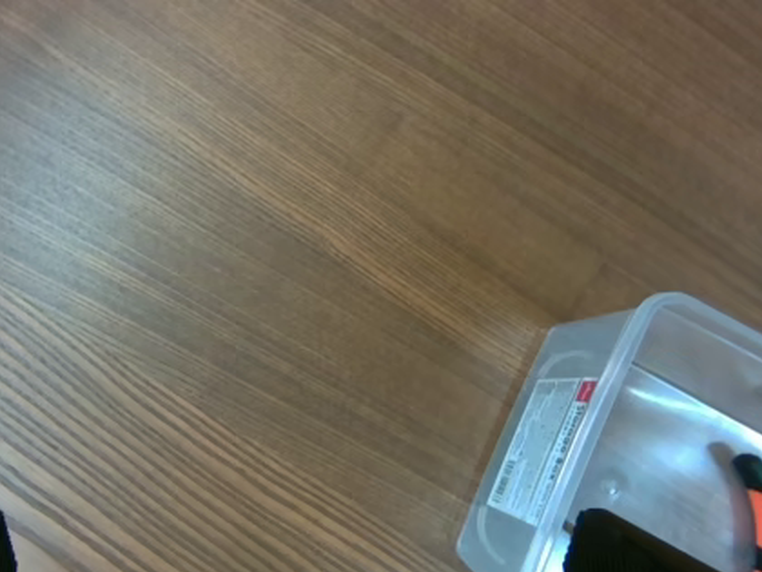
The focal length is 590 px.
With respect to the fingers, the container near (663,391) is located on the right.
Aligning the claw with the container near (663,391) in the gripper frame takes 24 cm right and 13 cm down.
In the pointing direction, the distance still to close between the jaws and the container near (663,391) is 26 cm.
